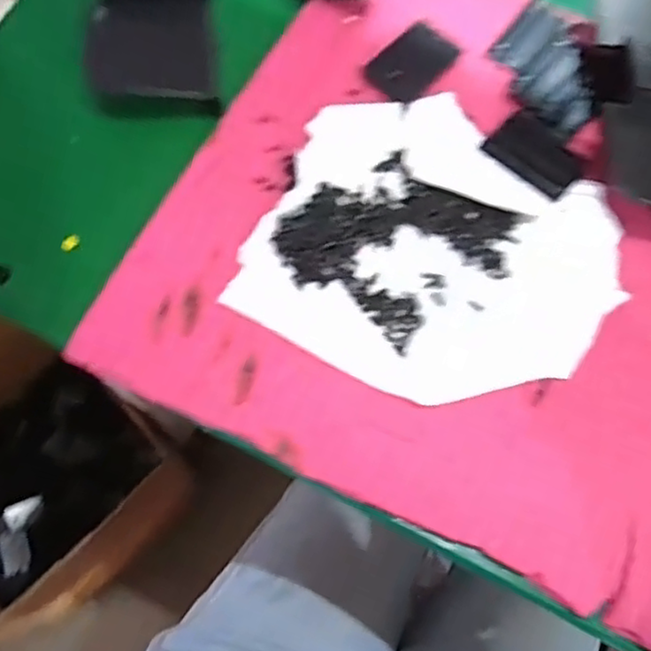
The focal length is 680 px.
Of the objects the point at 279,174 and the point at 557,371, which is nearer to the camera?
the point at 557,371

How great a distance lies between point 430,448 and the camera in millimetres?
333

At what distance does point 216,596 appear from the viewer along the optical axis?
530 millimetres

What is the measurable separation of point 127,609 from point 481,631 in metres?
0.71

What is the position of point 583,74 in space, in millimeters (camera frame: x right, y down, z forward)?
(149, -144, 403)

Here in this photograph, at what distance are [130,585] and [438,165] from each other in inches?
35.19

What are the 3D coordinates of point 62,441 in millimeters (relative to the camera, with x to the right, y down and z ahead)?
(-419, 187, 1076)

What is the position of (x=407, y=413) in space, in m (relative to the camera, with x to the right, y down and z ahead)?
(0.041, 0.045, 0.339)

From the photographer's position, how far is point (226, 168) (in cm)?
38.5

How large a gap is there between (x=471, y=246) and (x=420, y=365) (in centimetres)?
7.4

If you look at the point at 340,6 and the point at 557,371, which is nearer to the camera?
the point at 557,371

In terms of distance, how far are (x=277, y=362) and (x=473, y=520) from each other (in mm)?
126

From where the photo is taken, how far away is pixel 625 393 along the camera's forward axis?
0.34m

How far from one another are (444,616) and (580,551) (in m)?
0.27

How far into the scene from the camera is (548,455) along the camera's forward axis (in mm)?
332

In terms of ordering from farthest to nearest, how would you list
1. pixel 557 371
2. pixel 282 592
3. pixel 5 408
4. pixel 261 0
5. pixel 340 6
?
pixel 5 408, pixel 261 0, pixel 282 592, pixel 340 6, pixel 557 371

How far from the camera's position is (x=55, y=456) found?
107.4 centimetres

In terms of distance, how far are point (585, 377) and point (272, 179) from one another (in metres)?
0.20

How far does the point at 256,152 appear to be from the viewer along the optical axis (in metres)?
0.39

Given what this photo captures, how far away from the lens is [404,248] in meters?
0.37

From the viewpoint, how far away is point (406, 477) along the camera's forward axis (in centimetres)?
32.9

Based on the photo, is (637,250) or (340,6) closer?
(637,250)

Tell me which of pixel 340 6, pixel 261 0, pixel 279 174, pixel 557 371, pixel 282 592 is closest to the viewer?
pixel 557 371
